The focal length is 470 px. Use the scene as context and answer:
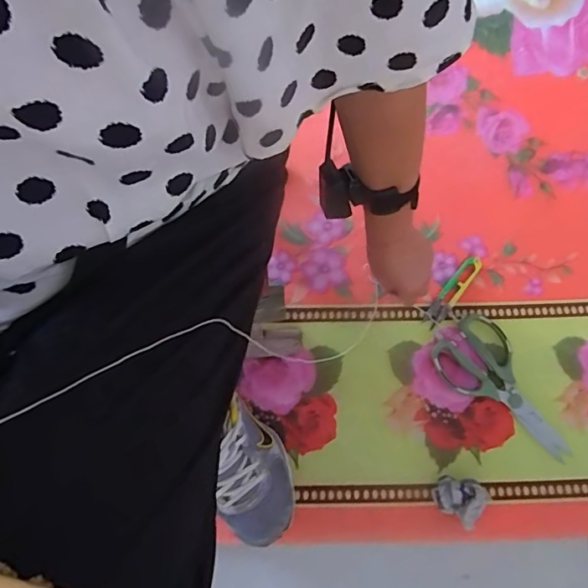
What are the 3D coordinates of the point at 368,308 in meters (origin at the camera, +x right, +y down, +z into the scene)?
(0.108, 0.017, 0.660)

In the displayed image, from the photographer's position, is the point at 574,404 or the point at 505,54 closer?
the point at 574,404

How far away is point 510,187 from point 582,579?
1.674 feet

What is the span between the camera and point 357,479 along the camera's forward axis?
621 millimetres

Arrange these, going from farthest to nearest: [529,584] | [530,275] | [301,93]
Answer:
[530,275] > [529,584] > [301,93]

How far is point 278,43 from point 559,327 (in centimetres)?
57.5

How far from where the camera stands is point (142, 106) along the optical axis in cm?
20.7

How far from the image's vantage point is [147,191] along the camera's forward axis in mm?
276

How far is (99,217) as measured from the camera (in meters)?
0.271

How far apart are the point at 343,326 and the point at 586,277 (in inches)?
14.11

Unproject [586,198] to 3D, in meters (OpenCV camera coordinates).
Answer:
(0.448, -0.146, 0.665)

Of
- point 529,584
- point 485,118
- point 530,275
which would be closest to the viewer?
point 529,584

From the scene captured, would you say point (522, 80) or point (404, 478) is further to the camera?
point (522, 80)

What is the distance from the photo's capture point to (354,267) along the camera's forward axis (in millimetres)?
675

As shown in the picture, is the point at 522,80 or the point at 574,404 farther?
the point at 522,80

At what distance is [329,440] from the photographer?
2.092 ft

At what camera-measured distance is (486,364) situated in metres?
0.621

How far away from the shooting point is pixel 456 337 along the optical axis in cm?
63.4

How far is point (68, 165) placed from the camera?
24.2cm

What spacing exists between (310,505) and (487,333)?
0.315 m

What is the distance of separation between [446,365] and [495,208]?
253mm

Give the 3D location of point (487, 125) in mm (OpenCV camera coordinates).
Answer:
(320, -277, 717)

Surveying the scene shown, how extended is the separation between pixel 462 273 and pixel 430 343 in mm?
113
